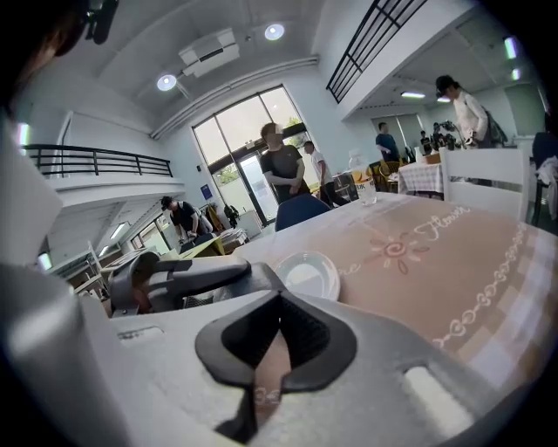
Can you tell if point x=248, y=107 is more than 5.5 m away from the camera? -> nope
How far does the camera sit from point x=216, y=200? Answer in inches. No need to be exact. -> 151
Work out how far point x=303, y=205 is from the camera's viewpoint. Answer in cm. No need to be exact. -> 93
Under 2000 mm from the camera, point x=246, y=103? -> nope
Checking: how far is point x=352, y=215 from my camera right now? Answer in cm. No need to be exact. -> 38
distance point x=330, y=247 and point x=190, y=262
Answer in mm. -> 258
